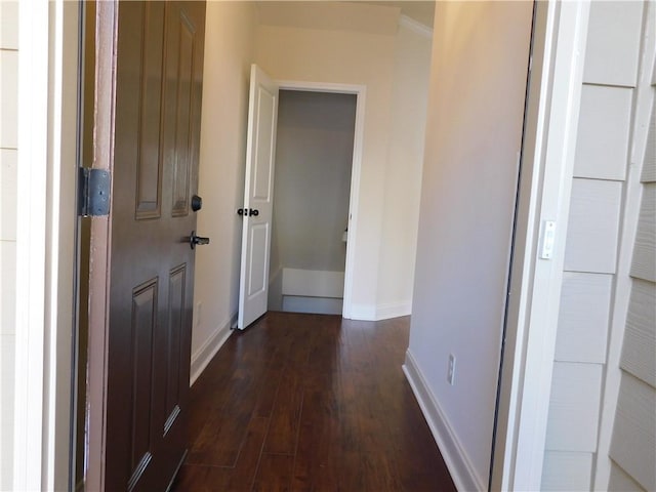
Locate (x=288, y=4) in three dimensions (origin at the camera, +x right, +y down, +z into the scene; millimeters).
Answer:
(-337, -2063, 3598)

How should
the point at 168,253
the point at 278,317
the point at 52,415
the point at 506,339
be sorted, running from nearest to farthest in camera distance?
the point at 52,415, the point at 506,339, the point at 168,253, the point at 278,317

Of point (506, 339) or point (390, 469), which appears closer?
point (506, 339)

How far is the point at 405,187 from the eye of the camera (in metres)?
4.21

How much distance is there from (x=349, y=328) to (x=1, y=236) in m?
3.12

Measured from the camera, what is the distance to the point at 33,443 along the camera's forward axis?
86cm

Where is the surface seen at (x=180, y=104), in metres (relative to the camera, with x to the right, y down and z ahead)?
(-0.48, -0.46, 1.36)

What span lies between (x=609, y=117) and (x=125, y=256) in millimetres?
1194

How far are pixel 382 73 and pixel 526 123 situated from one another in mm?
3087

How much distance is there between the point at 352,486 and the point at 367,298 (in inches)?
98.0

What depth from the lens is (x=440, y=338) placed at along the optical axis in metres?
2.07

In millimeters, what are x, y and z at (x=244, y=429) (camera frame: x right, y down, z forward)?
(-392, 864, 1976)

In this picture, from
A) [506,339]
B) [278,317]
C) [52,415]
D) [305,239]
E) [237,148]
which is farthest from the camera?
[305,239]

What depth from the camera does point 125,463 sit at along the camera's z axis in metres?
1.08

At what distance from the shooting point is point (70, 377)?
92 centimetres

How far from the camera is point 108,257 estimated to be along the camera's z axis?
36.4 inches

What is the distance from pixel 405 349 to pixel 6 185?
293 centimetres

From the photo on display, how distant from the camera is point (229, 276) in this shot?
323 centimetres

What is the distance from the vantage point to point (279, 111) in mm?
5230

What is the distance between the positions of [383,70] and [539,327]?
339cm

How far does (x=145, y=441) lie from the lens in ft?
4.00

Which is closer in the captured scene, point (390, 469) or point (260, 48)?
point (390, 469)

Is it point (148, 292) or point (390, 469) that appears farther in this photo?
point (390, 469)
